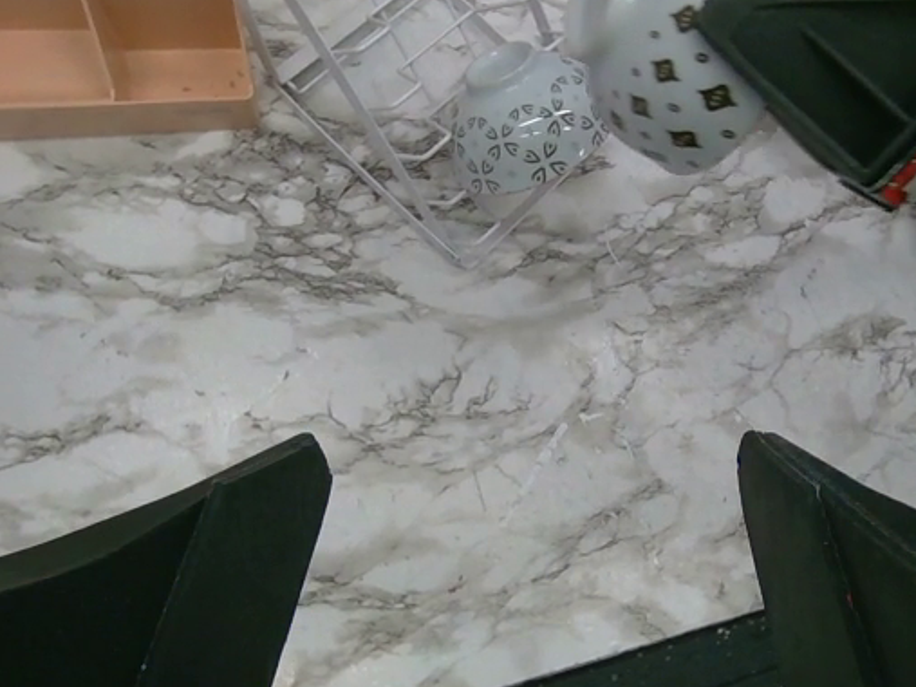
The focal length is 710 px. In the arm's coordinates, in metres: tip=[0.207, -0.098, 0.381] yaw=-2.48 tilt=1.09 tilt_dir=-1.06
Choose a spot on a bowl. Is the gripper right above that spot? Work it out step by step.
Bowl: at (526, 127)
Going straight down, the gripper lands at: (404, 484)
Gap right in the image ~ 0.053 m
Gap up in the image ~ 0.208 m
Image right, in the arm's axes = (cos(yaw), sin(yaw)) = (cos(-2.48), sin(-2.48)) = (-0.789, -0.614)
Image up, in the arm's axes = (-sin(yaw), cos(yaw)) = (0.614, -0.789)
Move = gap right * image right + gap up * image up = 0.053 * (-0.789, -0.614) + 0.208 * (0.614, -0.789) = (0.086, -0.197) m
New position = tip + move = (0.207, -0.098) + (0.086, -0.197) = (0.293, -0.295) m
Length of the move = sqrt(0.086**2 + (-0.197)**2) = 0.215 m
Lined up (within 0.02 m)? 0.215 >= 0.02, so no
